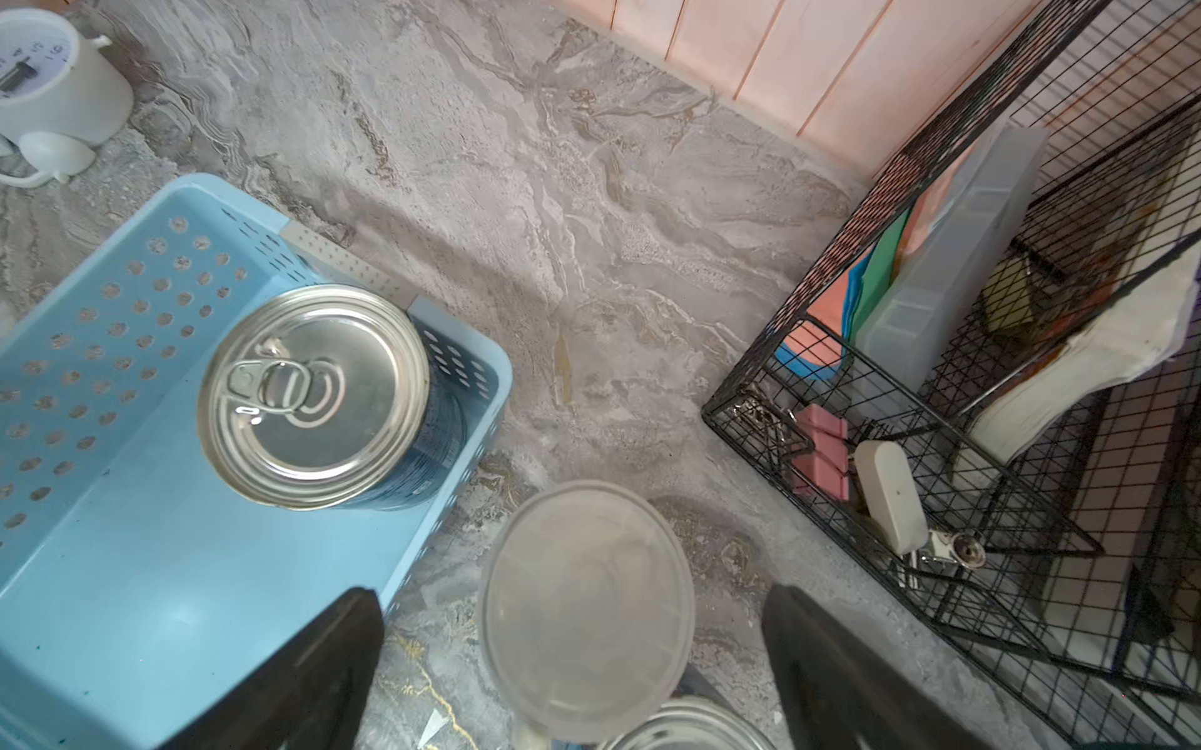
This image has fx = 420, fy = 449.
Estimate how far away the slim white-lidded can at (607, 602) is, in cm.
12.3
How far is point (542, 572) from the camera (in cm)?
12.9
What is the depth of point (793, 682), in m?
0.083
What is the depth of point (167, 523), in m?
0.249
